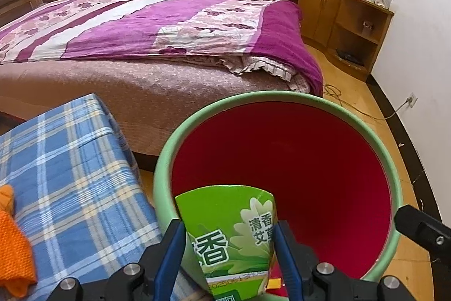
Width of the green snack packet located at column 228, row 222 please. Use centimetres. 4.2
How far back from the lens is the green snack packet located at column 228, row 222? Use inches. 4.5
